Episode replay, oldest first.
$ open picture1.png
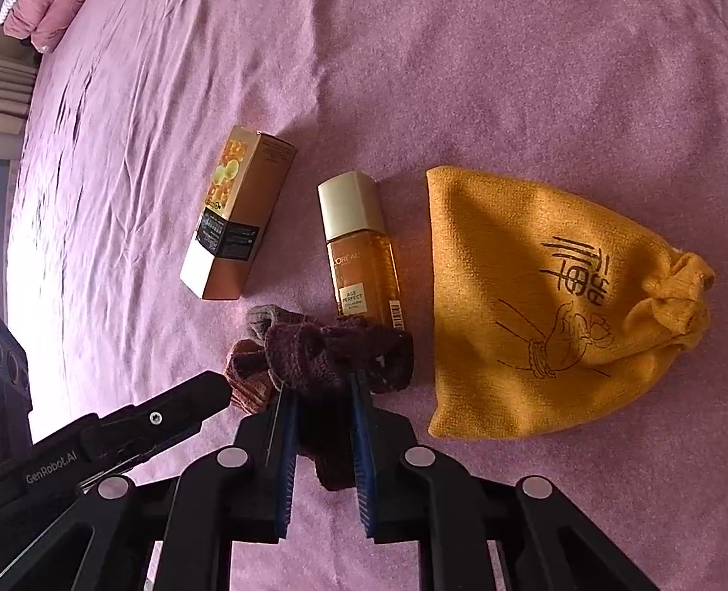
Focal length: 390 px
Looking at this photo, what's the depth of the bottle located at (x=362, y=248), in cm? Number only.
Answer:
20.1
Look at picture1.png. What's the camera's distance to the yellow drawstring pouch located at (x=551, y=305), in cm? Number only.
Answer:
15.3
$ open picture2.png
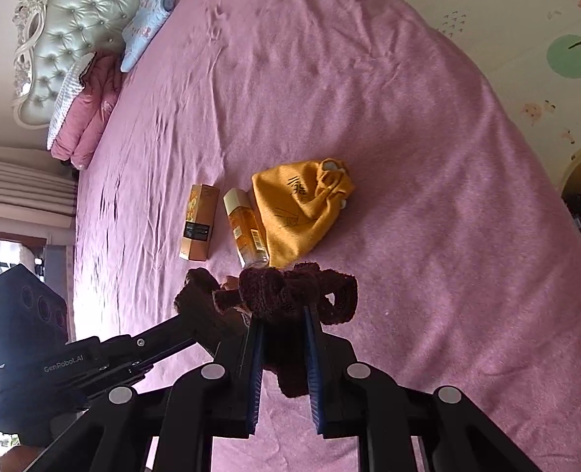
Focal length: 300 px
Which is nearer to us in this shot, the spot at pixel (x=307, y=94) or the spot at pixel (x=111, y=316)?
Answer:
spot at pixel (x=307, y=94)
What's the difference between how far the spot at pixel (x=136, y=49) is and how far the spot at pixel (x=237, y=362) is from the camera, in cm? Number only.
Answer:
103.6
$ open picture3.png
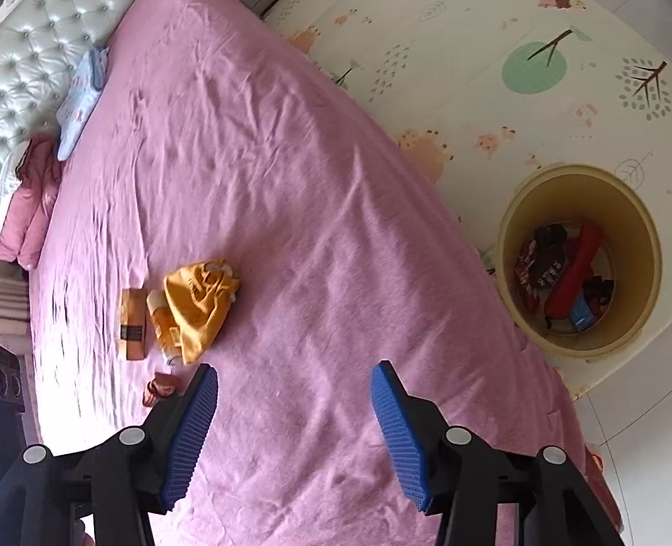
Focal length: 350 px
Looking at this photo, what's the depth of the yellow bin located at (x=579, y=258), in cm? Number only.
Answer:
55.1
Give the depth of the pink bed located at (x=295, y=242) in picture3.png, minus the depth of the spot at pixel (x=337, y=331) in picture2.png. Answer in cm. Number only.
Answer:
5.2
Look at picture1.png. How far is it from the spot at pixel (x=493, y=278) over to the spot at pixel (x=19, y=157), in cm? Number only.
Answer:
231.2
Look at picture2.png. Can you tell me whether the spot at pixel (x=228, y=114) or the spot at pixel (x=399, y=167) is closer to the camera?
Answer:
spot at pixel (x=399, y=167)
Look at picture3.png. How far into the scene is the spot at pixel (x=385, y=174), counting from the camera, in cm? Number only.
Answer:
34.4
